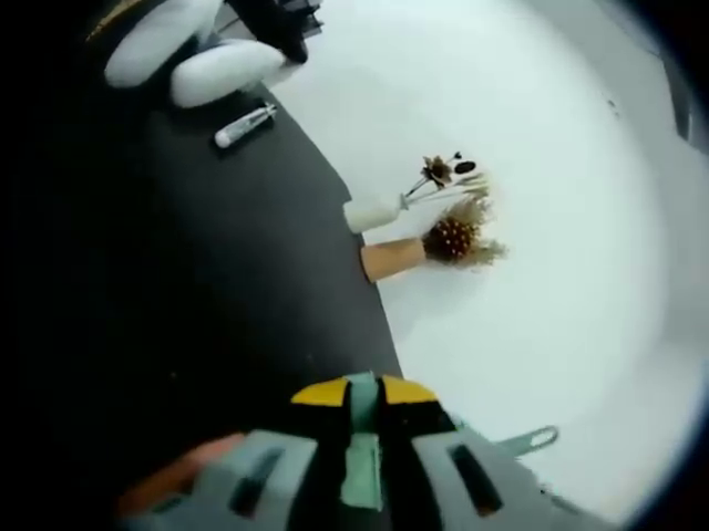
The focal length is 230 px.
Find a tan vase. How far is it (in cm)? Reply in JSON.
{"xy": [388, 259], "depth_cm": 51.0}
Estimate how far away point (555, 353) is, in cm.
57.9
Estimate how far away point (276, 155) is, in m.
0.208
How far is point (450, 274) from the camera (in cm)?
63.8
